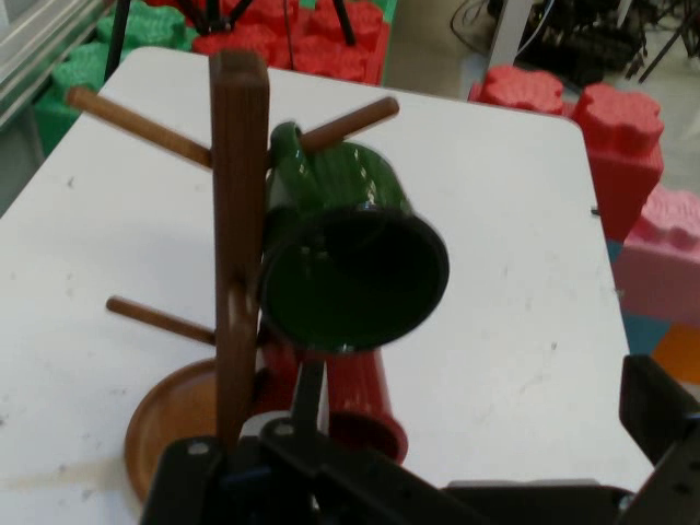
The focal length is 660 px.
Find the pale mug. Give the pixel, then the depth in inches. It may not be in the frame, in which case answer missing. missing
Hey, which is nearer the camera, the point at (628, 289) or the point at (168, 74)? Reply in plain English. That would be the point at (168, 74).
At which pixel can you see a red mug, and how far away, in inches? It may not be in the frame, in which case answer missing. (368, 396), 15.1 in
